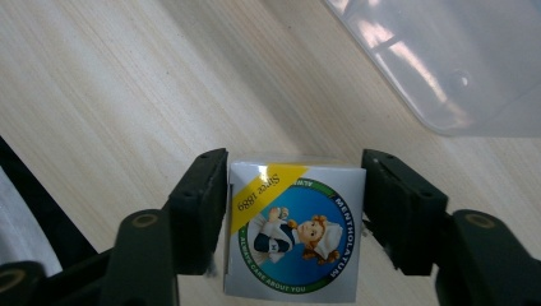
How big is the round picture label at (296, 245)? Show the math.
Actual size ≈ 3.5 cm
Opposite edges: (258, 278), (346, 204)
Size in pixels = √((346 − 258)² + (278 − 204)²) = 115 px
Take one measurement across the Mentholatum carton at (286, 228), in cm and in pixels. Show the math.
Actual size ≈ 4.0 cm
Opposite edges: (229, 225), (360, 234)
Size in pixels = √((360 − 229)² + (234 − 225)²) = 131 px
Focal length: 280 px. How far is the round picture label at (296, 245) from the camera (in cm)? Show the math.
Distance from the camera = focal length × actual size ÷ size in pixels = 280 × 3.5 ÷ 115 = 8.5 cm
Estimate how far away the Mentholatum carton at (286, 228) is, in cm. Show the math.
Distance from the camera = focal length × actual size ÷ size in pixels = 280 × 4.0 ÷ 131 = 8.5 cm
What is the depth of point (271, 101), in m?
0.152
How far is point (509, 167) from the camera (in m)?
0.151
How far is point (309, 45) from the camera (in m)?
0.150
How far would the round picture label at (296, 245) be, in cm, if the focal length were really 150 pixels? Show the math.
Distance from the camera = focal length × actual size ÷ size in pixels = 150 × 3.5 ÷ 115 = 4.6 cm
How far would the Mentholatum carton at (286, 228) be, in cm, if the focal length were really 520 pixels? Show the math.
Distance from the camera = focal length × actual size ÷ size in pixels = 520 × 4.0 ÷ 131 = 15.9 cm
